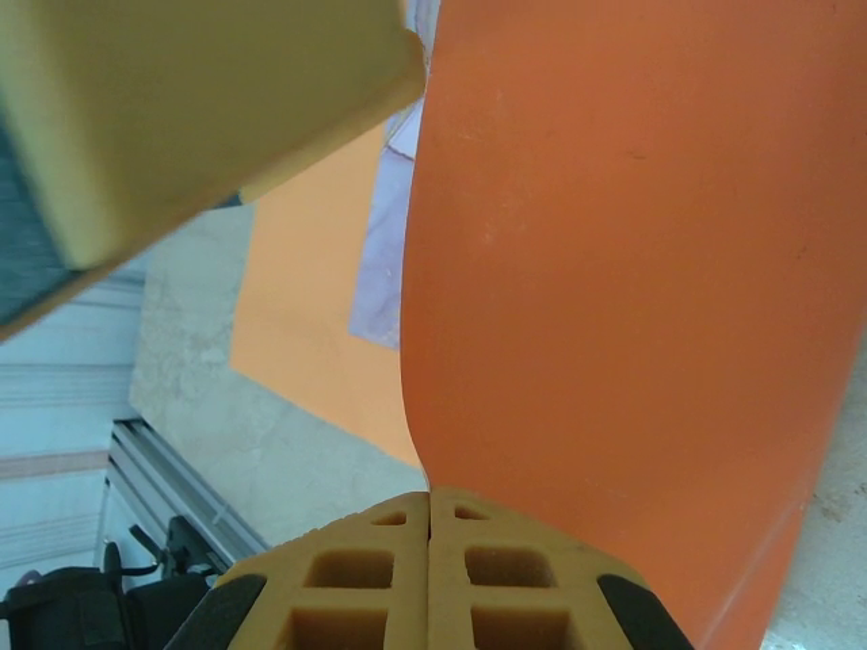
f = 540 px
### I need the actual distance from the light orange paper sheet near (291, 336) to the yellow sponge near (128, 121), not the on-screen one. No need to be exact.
approx 363mm

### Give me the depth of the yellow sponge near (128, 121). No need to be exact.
Close to 41mm.

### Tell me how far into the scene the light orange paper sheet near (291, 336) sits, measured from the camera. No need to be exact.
Maybe 394mm.

